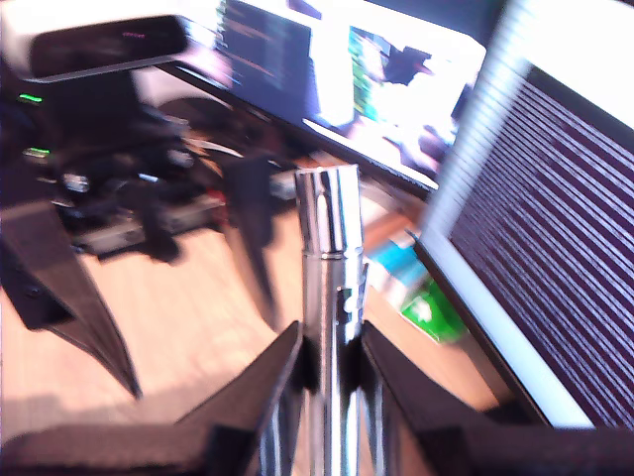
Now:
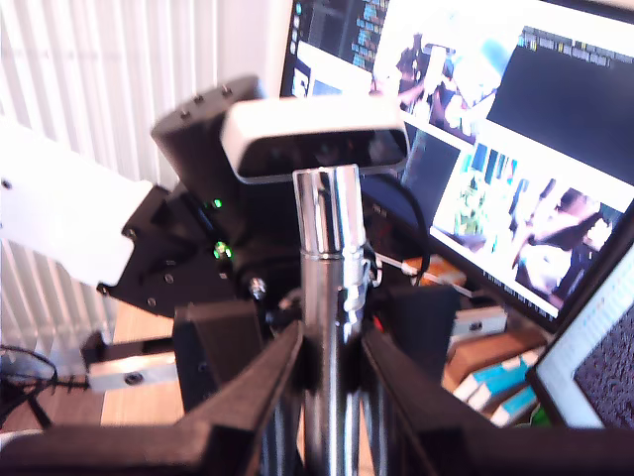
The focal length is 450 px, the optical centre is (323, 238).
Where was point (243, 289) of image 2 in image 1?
moved
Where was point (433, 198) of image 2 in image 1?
[311, 93]
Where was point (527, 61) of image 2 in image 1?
out of view
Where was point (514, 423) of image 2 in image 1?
[413, 296]
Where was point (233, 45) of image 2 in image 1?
out of view
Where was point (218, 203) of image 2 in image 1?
moved
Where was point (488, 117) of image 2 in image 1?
out of view
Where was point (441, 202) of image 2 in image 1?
[319, 96]
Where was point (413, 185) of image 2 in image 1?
[290, 83]
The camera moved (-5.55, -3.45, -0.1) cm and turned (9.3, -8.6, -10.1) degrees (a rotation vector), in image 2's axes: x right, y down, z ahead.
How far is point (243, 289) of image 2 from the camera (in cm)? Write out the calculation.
Same point in image 1: it moved, so can't triangulate
Depth ≈ 20.0 cm
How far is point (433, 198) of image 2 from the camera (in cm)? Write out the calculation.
Same point in image 1: (311, 93)
Lens distortion: small
Without the rotation = (311, 93) rotated by (-9.3, 8.6, 10.1) degrees = (397, 175)
Shift in x = 397 - 433 = -36 px
Pixels from centre = 397 - 323 = 74 px
Depth = (focal length × move right - pixels from centre × move ahead) / shift = (450 × (-5.55) - 74 × (-0.1)) / (-36) = (-2497.5 - (-7.4)) / (-36) = -2490.1 / (-36) = 69.2 cm
